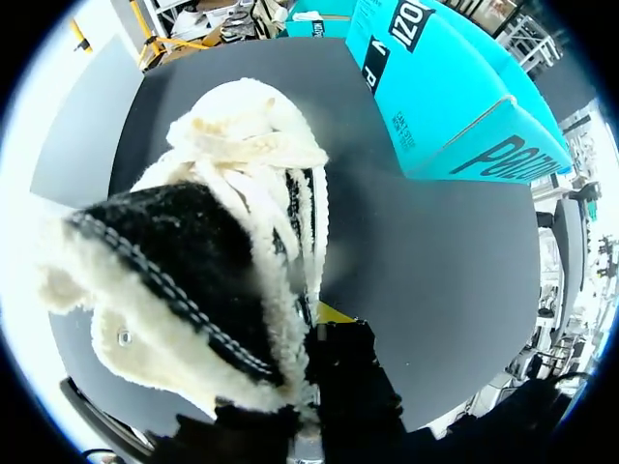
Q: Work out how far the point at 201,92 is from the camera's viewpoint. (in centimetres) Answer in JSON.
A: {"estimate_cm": 20.6}
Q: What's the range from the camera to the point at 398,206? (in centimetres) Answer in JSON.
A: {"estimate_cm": 20.3}
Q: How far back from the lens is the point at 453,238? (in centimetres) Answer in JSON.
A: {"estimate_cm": 20.5}
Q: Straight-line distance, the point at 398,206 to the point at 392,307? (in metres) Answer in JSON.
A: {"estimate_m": 0.107}
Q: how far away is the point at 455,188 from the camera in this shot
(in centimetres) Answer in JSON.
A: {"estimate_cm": 21.6}
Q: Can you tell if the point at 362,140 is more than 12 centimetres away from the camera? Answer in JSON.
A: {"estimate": true}
